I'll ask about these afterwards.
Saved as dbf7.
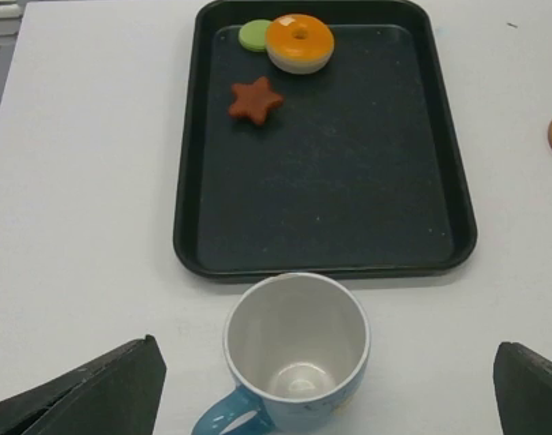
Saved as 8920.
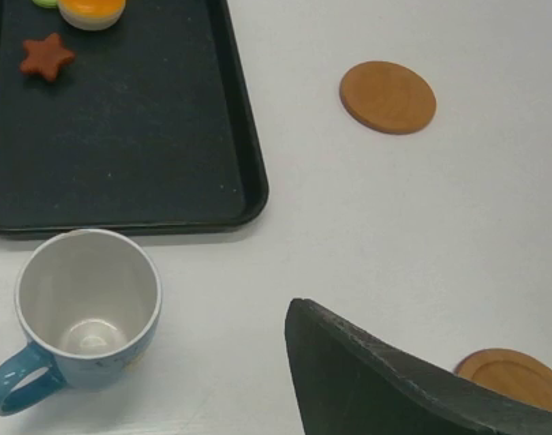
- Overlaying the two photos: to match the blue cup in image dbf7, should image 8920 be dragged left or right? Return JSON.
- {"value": "right"}
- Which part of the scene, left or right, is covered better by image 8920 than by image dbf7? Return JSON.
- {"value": "right"}
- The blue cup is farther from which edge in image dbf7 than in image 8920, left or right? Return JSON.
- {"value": "left"}
